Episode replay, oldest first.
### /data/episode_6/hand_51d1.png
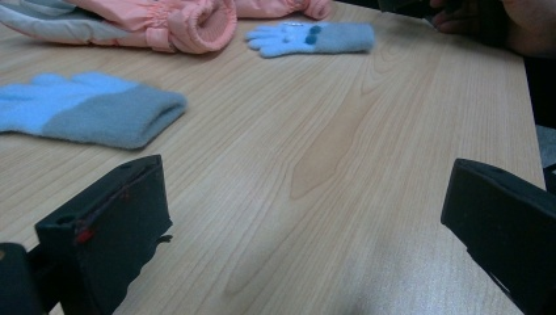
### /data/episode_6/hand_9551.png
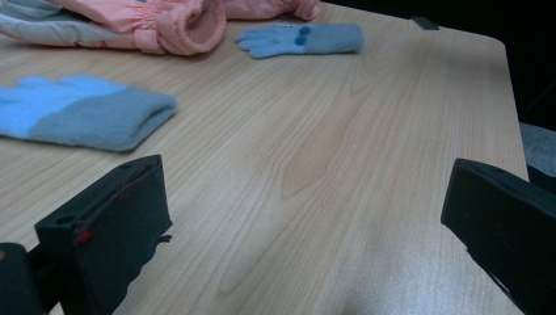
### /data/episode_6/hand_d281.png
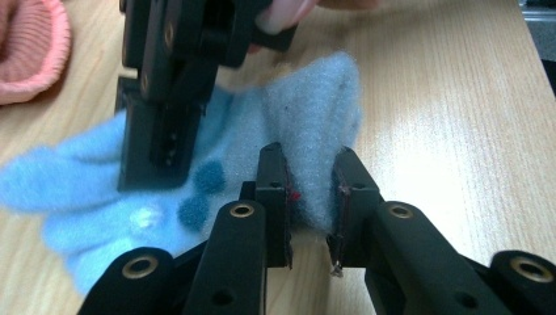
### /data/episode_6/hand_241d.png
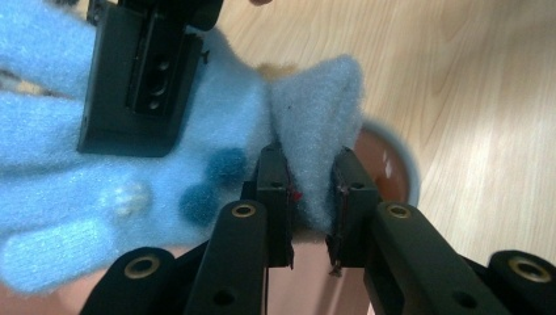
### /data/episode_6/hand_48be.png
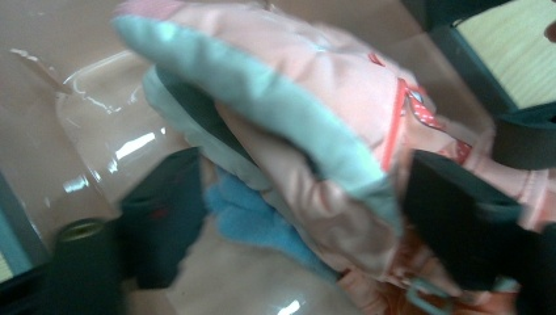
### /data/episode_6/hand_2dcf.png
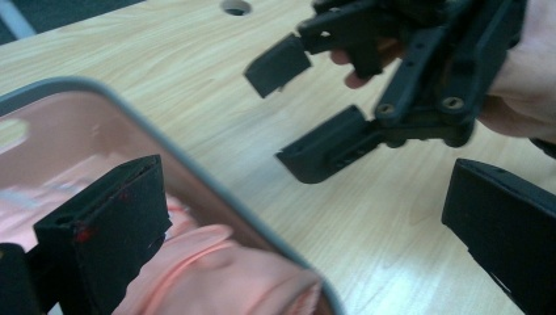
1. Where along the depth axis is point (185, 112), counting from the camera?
322 mm
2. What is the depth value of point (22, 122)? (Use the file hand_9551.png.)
175 mm
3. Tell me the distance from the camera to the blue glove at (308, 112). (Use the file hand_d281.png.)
97 mm
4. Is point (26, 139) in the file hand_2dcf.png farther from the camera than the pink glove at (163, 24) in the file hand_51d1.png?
Nope
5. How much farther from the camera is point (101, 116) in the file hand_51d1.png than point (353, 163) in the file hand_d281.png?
91 mm
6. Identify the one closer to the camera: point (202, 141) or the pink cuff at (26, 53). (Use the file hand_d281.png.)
Point (202, 141)
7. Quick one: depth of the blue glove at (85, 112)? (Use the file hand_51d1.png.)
183 mm
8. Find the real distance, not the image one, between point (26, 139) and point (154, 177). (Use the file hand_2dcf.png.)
210 mm
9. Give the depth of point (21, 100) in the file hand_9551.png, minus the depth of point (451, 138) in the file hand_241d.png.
-37 mm
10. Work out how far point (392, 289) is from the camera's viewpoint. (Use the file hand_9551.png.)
124 mm
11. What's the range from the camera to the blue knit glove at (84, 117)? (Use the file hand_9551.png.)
179 mm
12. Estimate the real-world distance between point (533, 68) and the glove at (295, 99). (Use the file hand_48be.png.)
336 mm
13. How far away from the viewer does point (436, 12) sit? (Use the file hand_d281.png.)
164 mm
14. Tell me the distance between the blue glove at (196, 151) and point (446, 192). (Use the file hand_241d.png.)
189 mm
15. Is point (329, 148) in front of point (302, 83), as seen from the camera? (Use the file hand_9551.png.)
Yep
